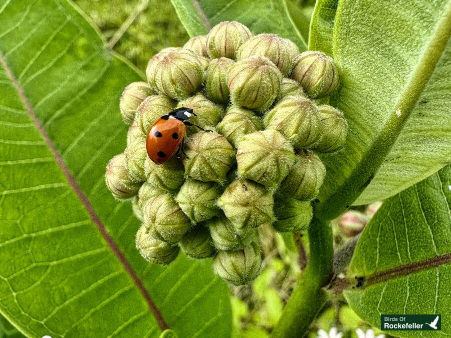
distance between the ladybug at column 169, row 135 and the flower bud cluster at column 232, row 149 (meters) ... 0.008
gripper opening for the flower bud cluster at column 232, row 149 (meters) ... 0.031
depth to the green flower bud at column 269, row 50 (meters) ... 0.089
